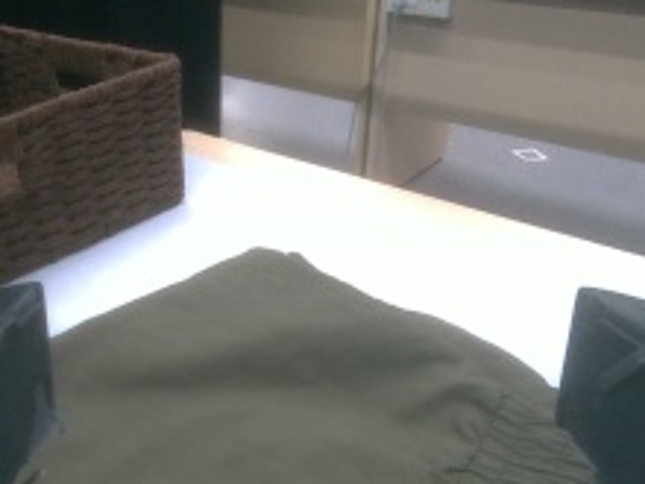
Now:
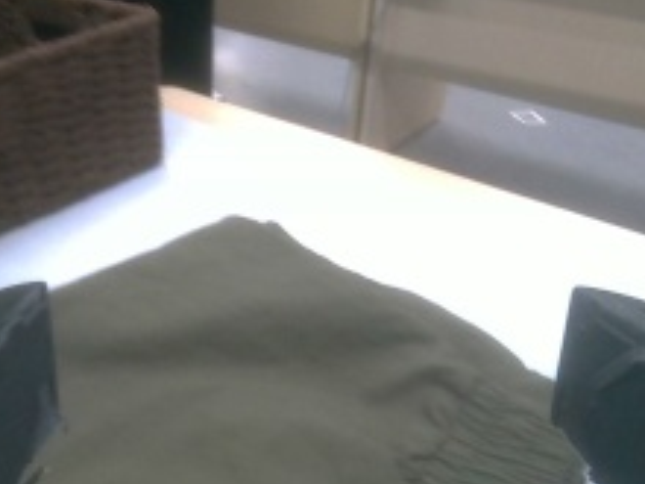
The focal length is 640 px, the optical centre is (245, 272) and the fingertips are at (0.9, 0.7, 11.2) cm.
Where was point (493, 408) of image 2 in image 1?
[520, 421]
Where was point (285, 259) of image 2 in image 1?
[310, 286]
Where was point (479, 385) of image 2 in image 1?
[506, 401]
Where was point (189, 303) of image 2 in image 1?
[219, 330]
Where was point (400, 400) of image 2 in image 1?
[429, 417]
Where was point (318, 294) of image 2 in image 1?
[344, 319]
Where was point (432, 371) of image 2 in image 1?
[459, 388]
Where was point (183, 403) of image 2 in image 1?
[218, 424]
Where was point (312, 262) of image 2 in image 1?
[335, 288]
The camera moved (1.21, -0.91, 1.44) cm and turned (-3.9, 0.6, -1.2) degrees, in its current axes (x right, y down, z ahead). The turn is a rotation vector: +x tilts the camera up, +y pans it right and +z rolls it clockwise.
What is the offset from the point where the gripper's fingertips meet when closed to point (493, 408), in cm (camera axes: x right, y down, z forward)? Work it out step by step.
In image 1: (520, 421)
Lens distortion: small
Corrected for the turn = (520, 421) rotated by (3.9, -0.6, 1.2) degrees = (506, 381)
Disparity in y = 381 - 408 = -27 px
Pixels from centre = 381 - 272 = 109 px
Depth = (focal length * move down - pixels from centre * move ahead) / disparity = (640 * (-0.91) - 109 * 1.44) / (-27) = (-582.4 - 156.96) / (-27) = -739.36 / (-27) = 27.4 cm
Right of the camera = (x - centre x) * depth / focal length = (493 - 245) * 27.4 / 640 = 10.6 cm
Down from the camera = (y - centre y) * depth / focal length = (408 - 272) * 27.4 / 640 = 5.8 cm
Offset = (right, down, depth) - fingertips = (10.6, 5.8, 27.4) - (0.9, 0.7, 11.2) = (9.7, 5.1, 16.2) cm
Is that point where the fingertips would close? no
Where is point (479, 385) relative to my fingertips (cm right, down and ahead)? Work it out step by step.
In image 1: (506, 401)
Lens distortion: small
Corrected for the turn = (506, 401) rotated by (3.9, -0.6, 1.2) degrees = (493, 361)
Disparity in y = 361 - 385 = -24 px
Pixels from centre = 361 - 272 = 89 px
Depth = (focal length * move down - pixels from centre * move ahead) / disparity = (640 * (-0.91) - 89 * 1.44) / (-24) = (-582.4 - 128.16) / (-24) = -710.56 / (-24) = 29.6 cm
Right of the camera = (x - centre x) * depth / focal length = (479 - 245) * 29.6 / 640 = 10.8 cm
Down from the camera = (y - centre y) * depth / focal length = (385 - 272) * 29.6 / 640 = 5.2 cm
Offset = (right, down, depth) - fingertips = (10.8, 5.2, 29.6) - (0.9, 0.7, 11.2) = (9.9, 4.5, 18.4) cm
Is that point where the fingertips would close? no
